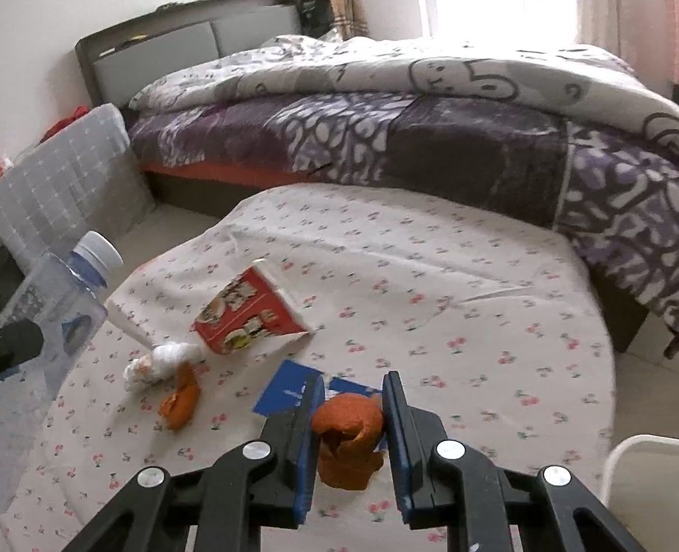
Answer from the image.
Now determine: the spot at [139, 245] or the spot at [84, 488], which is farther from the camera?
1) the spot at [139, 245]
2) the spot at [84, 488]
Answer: 1) the spot at [139, 245]
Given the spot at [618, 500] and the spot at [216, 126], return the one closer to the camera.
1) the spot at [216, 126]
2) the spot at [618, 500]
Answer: 2) the spot at [618, 500]
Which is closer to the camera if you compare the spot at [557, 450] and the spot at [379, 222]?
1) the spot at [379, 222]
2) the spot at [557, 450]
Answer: 2) the spot at [557, 450]
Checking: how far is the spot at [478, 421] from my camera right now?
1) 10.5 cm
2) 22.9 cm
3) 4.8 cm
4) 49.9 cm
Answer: 2) 22.9 cm
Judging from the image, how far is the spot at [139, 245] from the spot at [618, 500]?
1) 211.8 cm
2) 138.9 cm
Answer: 2) 138.9 cm
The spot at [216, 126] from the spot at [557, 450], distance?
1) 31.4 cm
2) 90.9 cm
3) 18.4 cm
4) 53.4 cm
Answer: 2) 90.9 cm
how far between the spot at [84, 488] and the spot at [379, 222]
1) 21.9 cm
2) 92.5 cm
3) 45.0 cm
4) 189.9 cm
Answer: 3) 45.0 cm
